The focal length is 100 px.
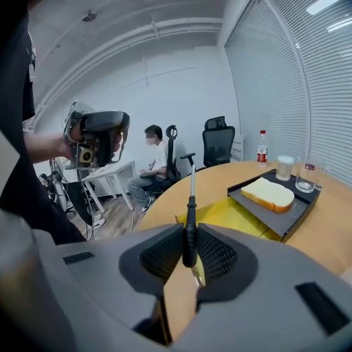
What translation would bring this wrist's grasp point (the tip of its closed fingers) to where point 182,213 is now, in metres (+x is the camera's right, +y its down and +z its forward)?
(0.011, 0.088, 0.262)

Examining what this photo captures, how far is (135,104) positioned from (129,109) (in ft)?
0.469

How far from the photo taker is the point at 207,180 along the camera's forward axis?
1.808 ft

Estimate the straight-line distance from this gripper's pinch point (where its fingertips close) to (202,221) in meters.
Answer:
0.227

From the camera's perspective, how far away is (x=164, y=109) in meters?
1.576

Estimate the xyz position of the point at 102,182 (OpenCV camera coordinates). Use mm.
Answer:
(-1747, 175, 2278)

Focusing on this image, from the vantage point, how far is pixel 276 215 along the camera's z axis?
0.166 metres

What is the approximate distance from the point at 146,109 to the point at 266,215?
2.027 m

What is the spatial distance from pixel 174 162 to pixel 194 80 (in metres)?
1.407

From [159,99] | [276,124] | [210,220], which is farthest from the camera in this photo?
[159,99]

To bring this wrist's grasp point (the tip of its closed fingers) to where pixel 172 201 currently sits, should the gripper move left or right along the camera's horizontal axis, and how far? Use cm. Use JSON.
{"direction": "left", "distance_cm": 2.8}

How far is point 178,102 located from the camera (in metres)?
1.497

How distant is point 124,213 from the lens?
5.679 feet

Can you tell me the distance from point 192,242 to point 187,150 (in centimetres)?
176.3

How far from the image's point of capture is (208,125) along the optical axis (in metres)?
1.346

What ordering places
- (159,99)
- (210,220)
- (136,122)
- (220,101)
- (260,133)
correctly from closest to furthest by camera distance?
(210,220)
(260,133)
(220,101)
(159,99)
(136,122)

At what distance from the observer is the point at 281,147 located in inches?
25.33

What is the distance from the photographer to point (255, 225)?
220 millimetres

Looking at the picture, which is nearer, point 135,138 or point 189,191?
point 189,191

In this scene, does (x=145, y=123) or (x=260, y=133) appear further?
(x=145, y=123)

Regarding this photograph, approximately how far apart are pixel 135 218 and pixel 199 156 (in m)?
1.477

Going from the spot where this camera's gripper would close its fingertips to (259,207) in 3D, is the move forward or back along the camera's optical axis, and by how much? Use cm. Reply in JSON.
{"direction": "forward", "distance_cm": 10.3}

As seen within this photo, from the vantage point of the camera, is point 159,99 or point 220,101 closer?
point 220,101

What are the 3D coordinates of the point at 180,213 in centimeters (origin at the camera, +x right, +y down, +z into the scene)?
(1.4, 13.8, 37.1)

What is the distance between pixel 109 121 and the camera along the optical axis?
5.86 inches

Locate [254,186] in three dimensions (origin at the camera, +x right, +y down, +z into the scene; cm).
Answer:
(23.7, 3.4, 26.0)

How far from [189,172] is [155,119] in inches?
44.08
